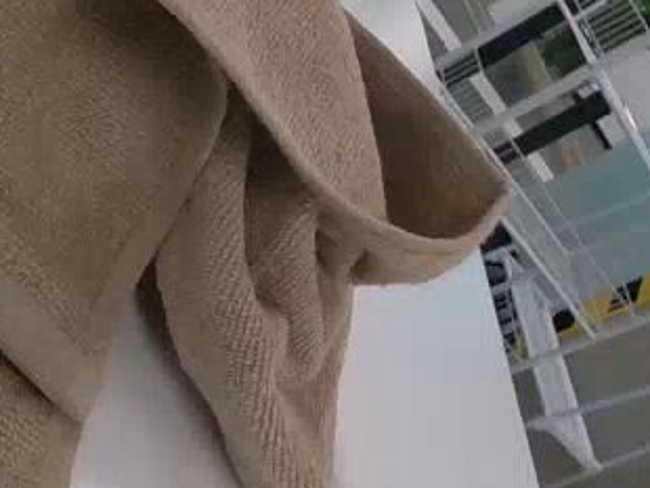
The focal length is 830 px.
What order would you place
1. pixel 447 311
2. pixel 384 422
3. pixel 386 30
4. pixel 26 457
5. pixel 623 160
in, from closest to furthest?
pixel 26 457, pixel 384 422, pixel 447 311, pixel 386 30, pixel 623 160

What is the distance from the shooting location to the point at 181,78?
22.8 centimetres

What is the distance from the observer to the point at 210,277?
0.769 feet

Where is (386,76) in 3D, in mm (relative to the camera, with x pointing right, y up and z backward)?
(21, 59, -297)

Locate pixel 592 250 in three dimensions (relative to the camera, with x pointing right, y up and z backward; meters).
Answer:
(0.750, -0.020, -2.406)

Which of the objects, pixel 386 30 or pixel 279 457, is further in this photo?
pixel 386 30

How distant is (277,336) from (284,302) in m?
0.013

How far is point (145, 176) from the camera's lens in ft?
0.741

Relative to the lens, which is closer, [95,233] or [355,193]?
[95,233]

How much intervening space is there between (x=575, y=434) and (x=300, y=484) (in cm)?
191.0

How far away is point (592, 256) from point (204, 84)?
2300 millimetres

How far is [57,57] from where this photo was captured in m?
0.211

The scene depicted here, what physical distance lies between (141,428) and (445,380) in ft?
0.870

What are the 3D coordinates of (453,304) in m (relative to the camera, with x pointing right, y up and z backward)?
(0.084, -0.041, -0.554)

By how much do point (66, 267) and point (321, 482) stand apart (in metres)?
0.113

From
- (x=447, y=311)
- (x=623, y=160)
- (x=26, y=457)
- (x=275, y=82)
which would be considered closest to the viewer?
(x=26, y=457)

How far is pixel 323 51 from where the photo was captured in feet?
0.816

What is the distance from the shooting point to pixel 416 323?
47.7 centimetres

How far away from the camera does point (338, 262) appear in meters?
0.279

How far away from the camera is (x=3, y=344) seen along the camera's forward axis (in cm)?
19.1

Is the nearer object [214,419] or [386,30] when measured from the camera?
[214,419]

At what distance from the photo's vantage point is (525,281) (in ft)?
7.377
